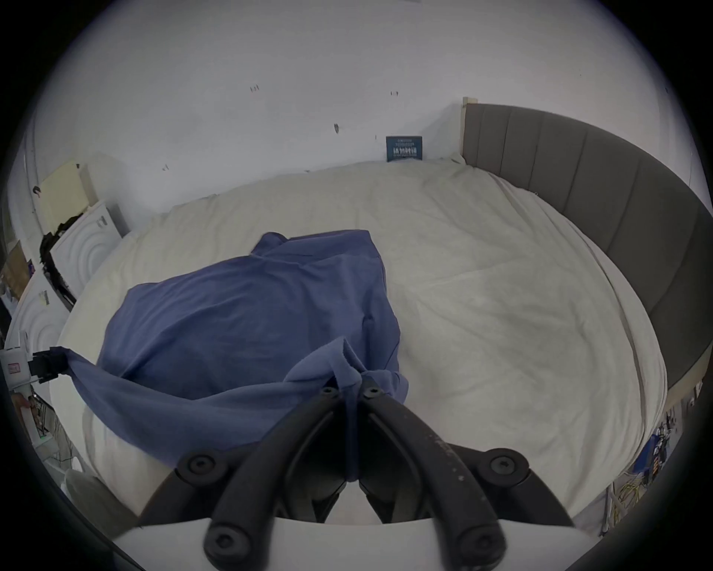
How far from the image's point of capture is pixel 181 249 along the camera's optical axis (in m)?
0.444

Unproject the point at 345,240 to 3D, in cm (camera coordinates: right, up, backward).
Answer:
(-1.8, 7.4, -33.6)

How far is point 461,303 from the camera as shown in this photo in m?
0.253

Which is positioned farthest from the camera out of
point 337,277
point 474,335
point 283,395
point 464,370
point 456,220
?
point 456,220

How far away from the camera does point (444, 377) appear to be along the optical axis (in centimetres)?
19.5

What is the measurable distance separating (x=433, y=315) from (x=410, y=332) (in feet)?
0.129

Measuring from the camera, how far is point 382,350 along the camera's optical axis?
20.7 cm

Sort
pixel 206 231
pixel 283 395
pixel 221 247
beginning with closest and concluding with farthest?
pixel 283 395 → pixel 221 247 → pixel 206 231

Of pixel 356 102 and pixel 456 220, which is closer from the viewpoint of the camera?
pixel 456 220

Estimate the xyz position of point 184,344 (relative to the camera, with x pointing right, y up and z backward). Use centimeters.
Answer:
(-25.6, -8.7, -23.6)

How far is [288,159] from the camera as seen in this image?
0.849 m

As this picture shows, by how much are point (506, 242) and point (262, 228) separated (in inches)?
20.25

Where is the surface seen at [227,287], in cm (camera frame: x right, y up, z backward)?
(-21.5, -0.2, -31.0)

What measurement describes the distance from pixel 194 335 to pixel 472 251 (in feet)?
1.509

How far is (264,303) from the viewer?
0.931 feet

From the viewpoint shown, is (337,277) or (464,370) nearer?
(464,370)

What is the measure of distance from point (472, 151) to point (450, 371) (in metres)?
0.904

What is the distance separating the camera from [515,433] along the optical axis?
137 millimetres

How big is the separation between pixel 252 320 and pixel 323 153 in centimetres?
88.7

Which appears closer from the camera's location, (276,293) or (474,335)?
(474,335)

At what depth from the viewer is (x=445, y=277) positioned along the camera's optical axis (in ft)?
0.938

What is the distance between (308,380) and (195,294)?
31.9 centimetres

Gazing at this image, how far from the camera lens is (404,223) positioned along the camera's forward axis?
15.59 inches
